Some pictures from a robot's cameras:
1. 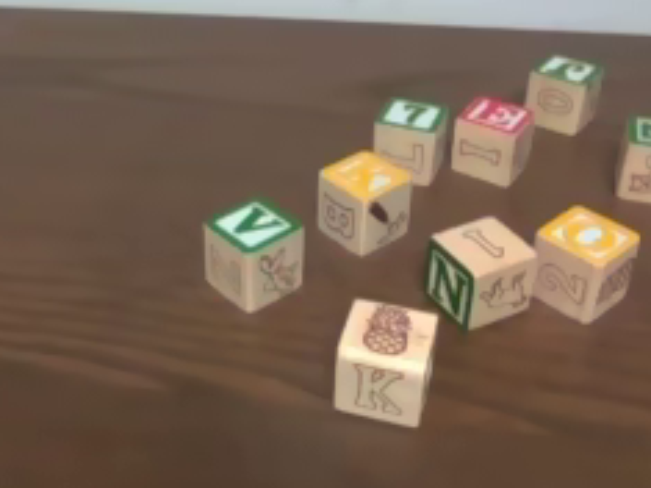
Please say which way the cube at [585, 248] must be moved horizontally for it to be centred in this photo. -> left
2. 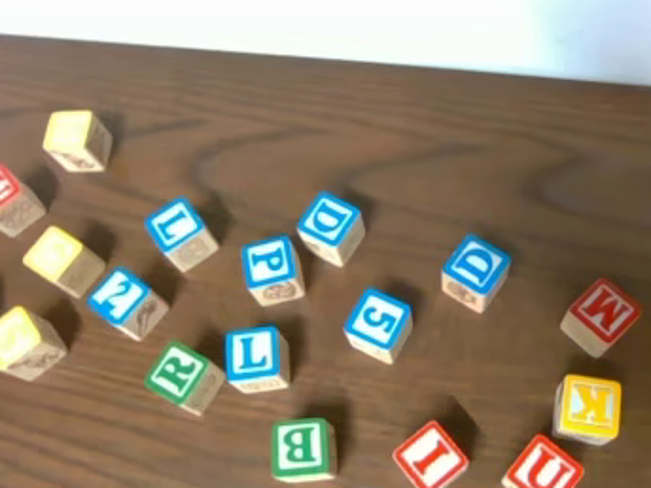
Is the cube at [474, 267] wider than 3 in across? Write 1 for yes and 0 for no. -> 0
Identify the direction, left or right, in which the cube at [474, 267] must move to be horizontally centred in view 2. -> left
